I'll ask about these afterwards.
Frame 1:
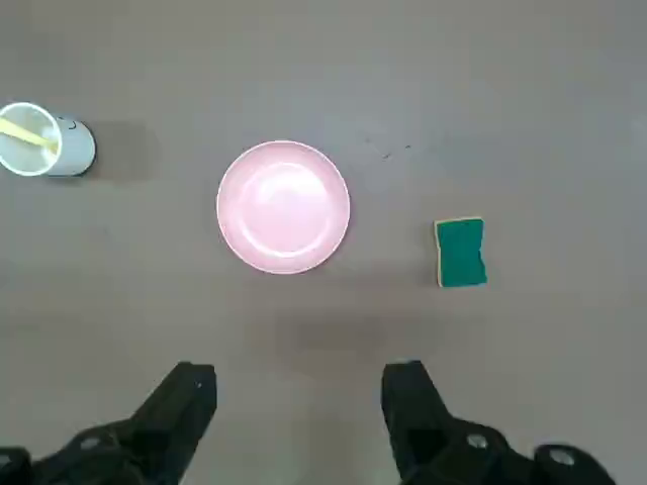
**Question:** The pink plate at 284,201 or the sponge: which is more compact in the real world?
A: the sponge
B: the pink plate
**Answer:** A

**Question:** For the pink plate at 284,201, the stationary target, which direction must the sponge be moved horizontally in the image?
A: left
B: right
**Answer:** A

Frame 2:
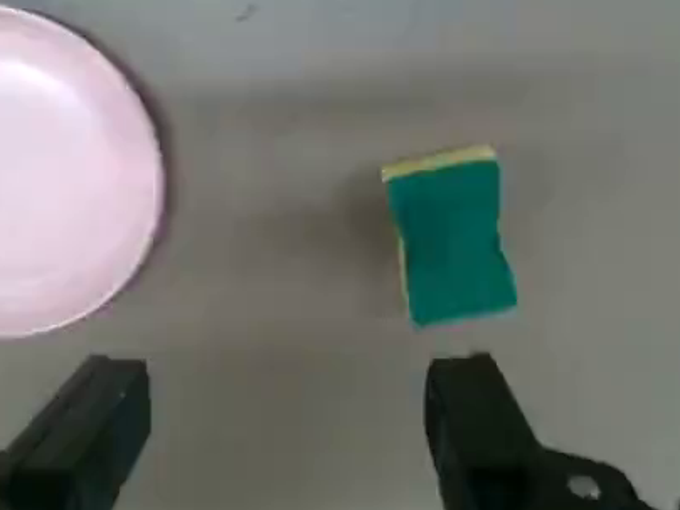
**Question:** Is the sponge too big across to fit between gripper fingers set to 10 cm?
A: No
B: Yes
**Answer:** A

